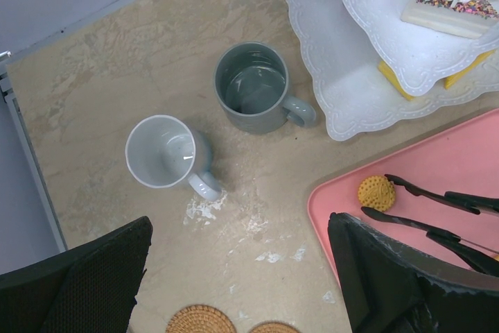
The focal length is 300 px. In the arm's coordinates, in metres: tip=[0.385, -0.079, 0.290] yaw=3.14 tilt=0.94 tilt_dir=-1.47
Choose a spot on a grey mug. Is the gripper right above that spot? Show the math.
Grey mug: at (258, 103)
Going straight down, the gripper lands at: (279, 207)
Gap right in the image ≈ -0.027 m
Gap up in the image ≈ 0.146 m
Image right, in the arm's axes = (cos(yaw), sin(yaw)) = (cos(3.14), sin(3.14)) = (-1.000, 0.002)
Image up, in the arm's axes = (-sin(yaw), cos(yaw)) = (-0.002, -1.000)
Move = gap right × image right + gap up × image up = -0.027 × (-1.000, 0.002) + 0.146 × (-0.002, -1.000) = (0.027, -0.146) m
Target = tip + move = (0.385, -0.079) + (0.027, -0.146) = (0.412, -0.225) m
Length of the move = √(0.027² + (-0.146)²) = 0.148 m
Lined up (within 0.02 m)? 0.148 ≥ 0.02, so no
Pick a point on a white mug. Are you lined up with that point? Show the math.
White mug: at (168, 155)
Going straight down, the gripper lands at: (279, 207)
Gap right in the image ≈ -0.160 m
Gap up in the image ≈ 0.074 m
Image right, in the arm's axes = (cos(yaw), sin(yaw)) = (cos(3.14), sin(3.14)) = (-1.000, 0.002)
Image up, in the arm's axes = (-sin(yaw), cos(yaw)) = (-0.002, -1.000)
Move = gap right × image right + gap up × image up = -0.160 × (-1.000, 0.002) + 0.074 × (-0.002, -1.000) = (0.160, -0.074) m
Target = tip + move = (0.385, -0.079) + (0.160, -0.074) = (0.545, -0.153) m
Length of the move = √(0.160² + (-0.074)²) = 0.176 m
Lined up (within 0.02 m)? 0.176 ≥ 0.02, so no
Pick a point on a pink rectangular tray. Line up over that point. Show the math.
Pink rectangular tray: at (485, 159)
Going straight down, the gripper lands at: (279, 207)
Gap right in the image ≈ 0.272 m
Gap up in the image ≈ 0.064 m
Image right, in the arm's axes = (cos(yaw), sin(yaw)) = (cos(3.14), sin(3.14)) = (-1.000, 0.002)
Image up, in the arm's axes = (-sin(yaw), cos(yaw)) = (-0.002, -1.000)
Move = gap right × image right + gap up × image up = 0.272 × (-1.000, 0.002) + 0.064 × (-0.002, -1.000) = (-0.272, -0.063) m
Target = tip + move = (0.385, -0.079) + (-0.272, -0.063) = (0.113, -0.142) m
Length of the move = √((-0.272)² + (-0.063)²) = 0.279 m
Lined up before the move (within 0.02 m)? 0.279 ≥ 0.02, so no
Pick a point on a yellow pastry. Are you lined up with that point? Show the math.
Yellow pastry: at (377, 189)
Going straight down, the gripper lands at: (279, 207)
Gap right in the image ≈ 0.130 m
Gap up in the image ≈ 0.025 m
Image right, in the arm's axes = (cos(yaw), sin(yaw)) = (cos(3.14), sin(3.14)) = (-1.000, 0.002)
Image up, in the arm's axes = (-sin(yaw), cos(yaw)) = (-0.002, -1.000)
Move = gap right × image right + gap up × image up = 0.130 × (-1.000, 0.002) + 0.025 × (-0.002, -1.000) = (-0.130, -0.025) m
Target = tip + move = (0.385, -0.079) + (-0.130, -0.025) = (0.255, -0.104) m
Length of the move = √((-0.130)² + (-0.025)²) = 0.132 m
Lined up (within 0.02 m)? 0.132 ≥ 0.02, so no
